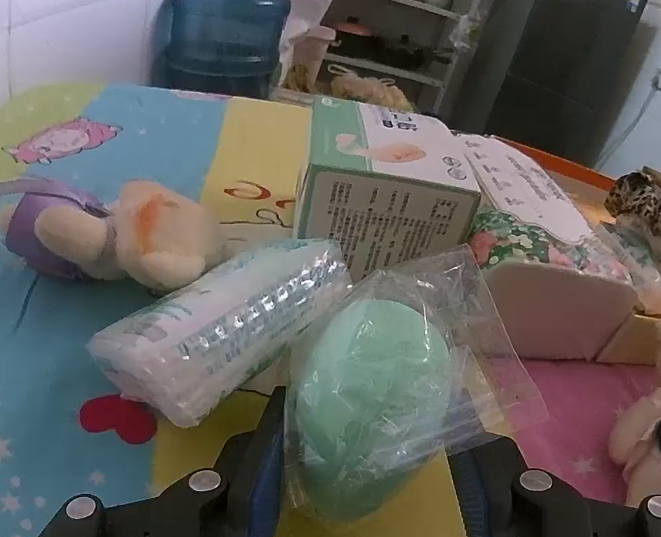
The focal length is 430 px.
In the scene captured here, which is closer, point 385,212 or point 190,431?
point 190,431

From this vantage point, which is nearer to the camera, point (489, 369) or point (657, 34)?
point (489, 369)

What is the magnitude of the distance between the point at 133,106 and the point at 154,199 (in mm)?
235

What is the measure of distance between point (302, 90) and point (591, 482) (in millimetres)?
1354

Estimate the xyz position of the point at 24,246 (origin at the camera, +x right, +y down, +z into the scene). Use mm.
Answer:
(-117, -10, 133)

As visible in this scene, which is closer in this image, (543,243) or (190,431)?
(190,431)

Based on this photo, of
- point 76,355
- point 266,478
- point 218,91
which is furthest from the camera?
point 218,91

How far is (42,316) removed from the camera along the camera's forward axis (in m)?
0.145

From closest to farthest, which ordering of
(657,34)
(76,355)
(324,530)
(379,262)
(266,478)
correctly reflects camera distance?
(266,478) < (324,530) < (76,355) < (379,262) < (657,34)

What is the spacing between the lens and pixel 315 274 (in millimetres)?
125

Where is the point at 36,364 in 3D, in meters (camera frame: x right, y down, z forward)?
(-0.109, 0.033, 0.128)

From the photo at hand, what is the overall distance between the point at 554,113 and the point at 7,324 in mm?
2142

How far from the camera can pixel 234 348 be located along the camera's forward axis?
107 mm

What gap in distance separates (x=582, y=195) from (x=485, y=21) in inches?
79.73

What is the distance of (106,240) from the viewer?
0.450 feet

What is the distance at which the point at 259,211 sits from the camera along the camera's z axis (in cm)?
23.1

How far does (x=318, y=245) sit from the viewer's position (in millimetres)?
131

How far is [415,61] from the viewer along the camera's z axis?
1.842 metres

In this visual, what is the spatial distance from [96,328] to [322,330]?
0.096 m

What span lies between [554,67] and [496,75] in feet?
0.922

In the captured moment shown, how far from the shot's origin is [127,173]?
0.784 feet

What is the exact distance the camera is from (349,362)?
3.84 inches

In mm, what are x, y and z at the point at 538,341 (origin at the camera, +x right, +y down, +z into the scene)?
(91, 32, 172)
